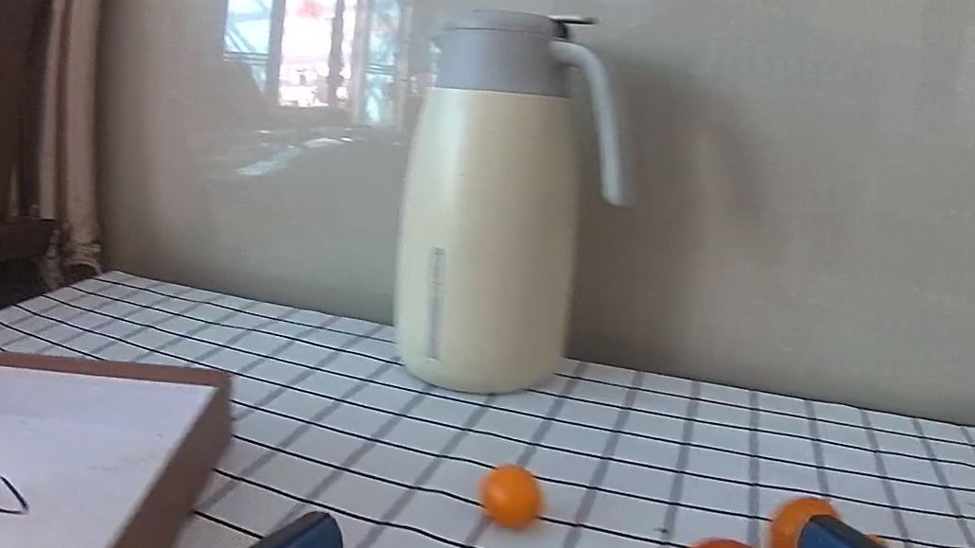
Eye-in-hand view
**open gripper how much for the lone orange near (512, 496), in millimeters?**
32 mm.

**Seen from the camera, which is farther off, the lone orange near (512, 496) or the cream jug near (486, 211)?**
The cream jug.

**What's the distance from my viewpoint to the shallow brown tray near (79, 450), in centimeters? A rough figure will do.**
35 cm.

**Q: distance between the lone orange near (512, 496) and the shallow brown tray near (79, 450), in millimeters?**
270 mm.

